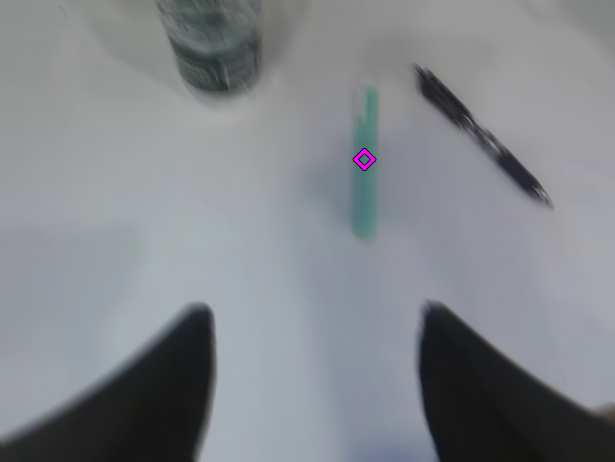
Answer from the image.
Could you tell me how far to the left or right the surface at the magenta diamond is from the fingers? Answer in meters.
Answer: Right 0.038m.
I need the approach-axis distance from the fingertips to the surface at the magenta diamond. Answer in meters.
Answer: 0.246m.
